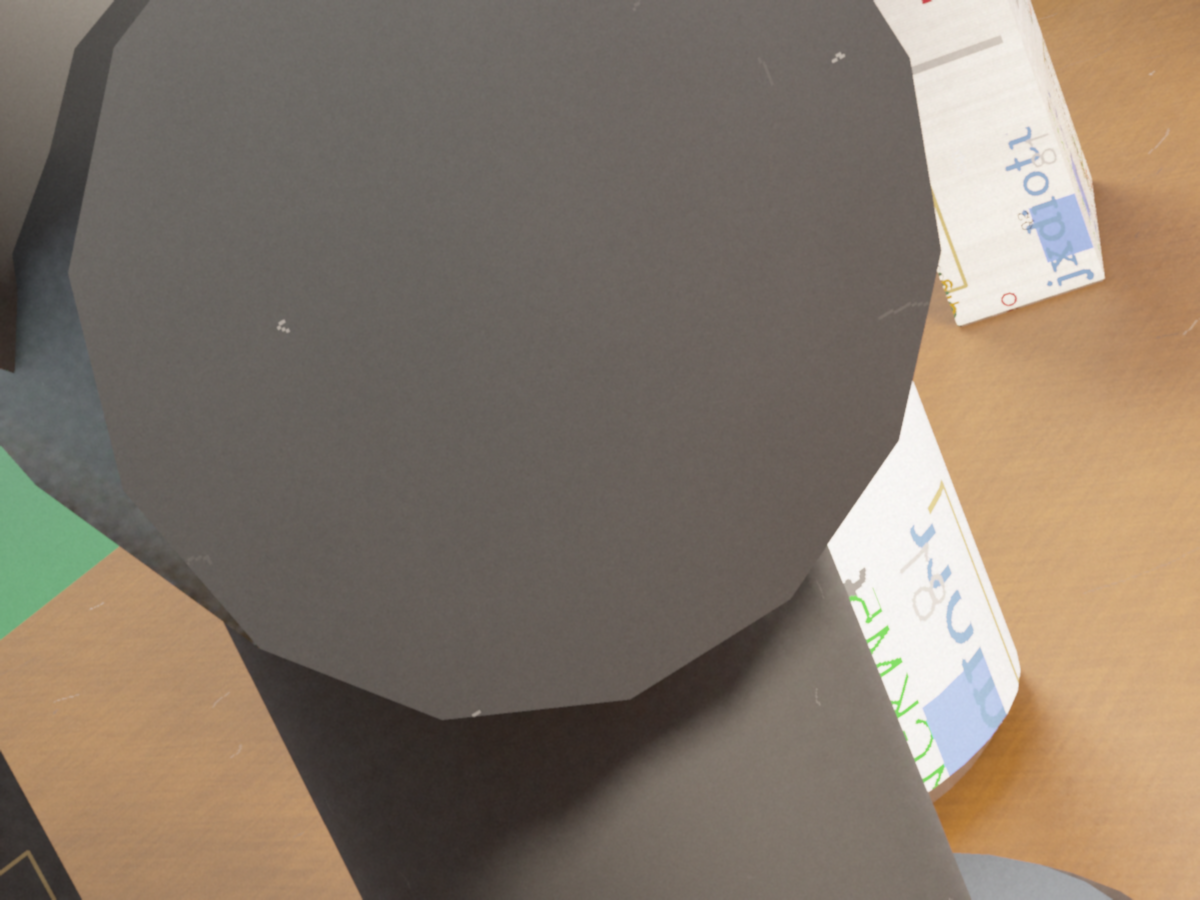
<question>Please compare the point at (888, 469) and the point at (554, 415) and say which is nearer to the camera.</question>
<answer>Closer: the point at (554, 415)</answer>
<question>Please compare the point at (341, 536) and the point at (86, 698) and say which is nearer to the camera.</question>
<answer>Closer: the point at (341, 536)</answer>
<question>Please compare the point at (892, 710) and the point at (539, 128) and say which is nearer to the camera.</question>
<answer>Closer: the point at (539, 128)</answer>
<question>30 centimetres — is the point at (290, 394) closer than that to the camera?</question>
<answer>yes</answer>
